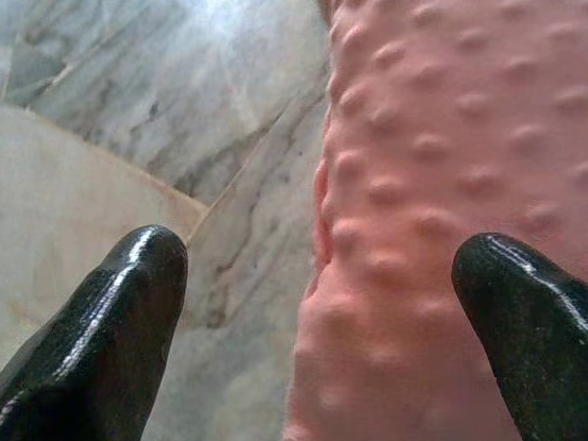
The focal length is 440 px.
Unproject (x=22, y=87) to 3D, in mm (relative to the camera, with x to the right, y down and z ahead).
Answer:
(-413, -202, 658)

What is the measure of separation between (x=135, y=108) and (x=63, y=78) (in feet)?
0.46

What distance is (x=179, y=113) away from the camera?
63.1 cm

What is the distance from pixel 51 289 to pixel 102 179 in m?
0.16

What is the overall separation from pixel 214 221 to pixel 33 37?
473 mm

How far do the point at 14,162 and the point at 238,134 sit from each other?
12.19 inches

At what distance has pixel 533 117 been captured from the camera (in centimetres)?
13.1

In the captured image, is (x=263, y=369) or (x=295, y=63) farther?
(x=295, y=63)

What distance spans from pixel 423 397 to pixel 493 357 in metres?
0.03

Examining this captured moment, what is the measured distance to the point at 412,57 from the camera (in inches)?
5.88

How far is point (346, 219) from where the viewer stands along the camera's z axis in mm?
142

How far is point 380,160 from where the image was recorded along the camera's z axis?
14.2cm

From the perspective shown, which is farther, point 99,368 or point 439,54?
point 439,54

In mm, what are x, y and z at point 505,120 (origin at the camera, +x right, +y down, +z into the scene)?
(65, -31, 132)

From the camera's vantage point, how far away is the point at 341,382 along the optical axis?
11.9cm

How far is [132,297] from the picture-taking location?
0.07 meters

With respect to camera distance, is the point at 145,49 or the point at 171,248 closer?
the point at 171,248

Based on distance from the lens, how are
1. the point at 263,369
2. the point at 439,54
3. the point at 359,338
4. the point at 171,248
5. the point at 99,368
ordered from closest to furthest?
the point at 99,368 → the point at 171,248 → the point at 359,338 → the point at 439,54 → the point at 263,369

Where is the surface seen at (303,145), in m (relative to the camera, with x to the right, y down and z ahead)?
(0.013, -0.105, 0.607)

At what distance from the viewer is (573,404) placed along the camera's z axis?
0.06 metres

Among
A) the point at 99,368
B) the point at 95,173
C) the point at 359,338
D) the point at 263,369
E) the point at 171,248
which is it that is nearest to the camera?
the point at 99,368

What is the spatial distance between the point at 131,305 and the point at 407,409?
7.6cm

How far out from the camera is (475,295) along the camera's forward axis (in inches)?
3.60
